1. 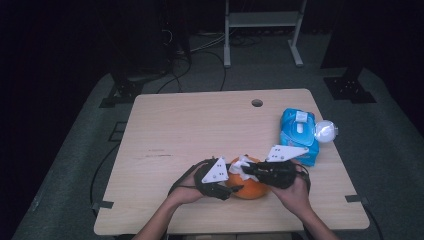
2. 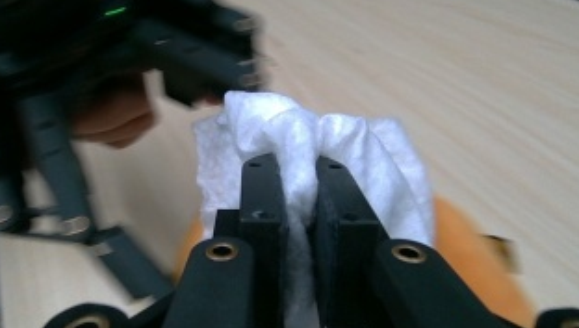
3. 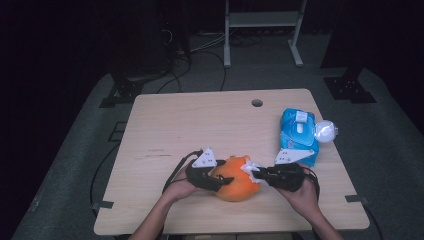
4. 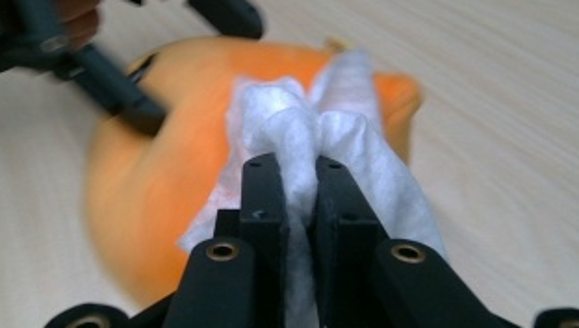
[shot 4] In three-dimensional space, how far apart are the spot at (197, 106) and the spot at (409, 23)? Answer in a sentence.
A straight line from the spot at (197, 106) to the spot at (409, 23) would be 22.7 cm long.
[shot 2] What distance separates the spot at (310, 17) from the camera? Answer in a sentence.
The spot at (310, 17) has a depth from the camera of 45.2 cm.
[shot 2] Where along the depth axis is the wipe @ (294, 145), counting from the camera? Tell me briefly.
The camera depth at the wipe @ (294, 145) is 10.1 cm.
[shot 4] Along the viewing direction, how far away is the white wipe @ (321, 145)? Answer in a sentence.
In camera coordinates, the white wipe @ (321, 145) has a depth of 10.9 cm.
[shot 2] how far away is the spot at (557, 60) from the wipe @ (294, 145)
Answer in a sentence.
The straight-line distance between the wipe @ (294, 145) and the spot at (557, 60) is 37.5 cm.
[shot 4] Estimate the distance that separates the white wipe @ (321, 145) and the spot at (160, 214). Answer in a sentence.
The distance from the white wipe @ (321, 145) to the spot at (160, 214) is 4.9 cm.
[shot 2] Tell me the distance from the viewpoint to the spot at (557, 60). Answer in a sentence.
The spot at (557, 60) appears at a camera distance of 38.0 cm.
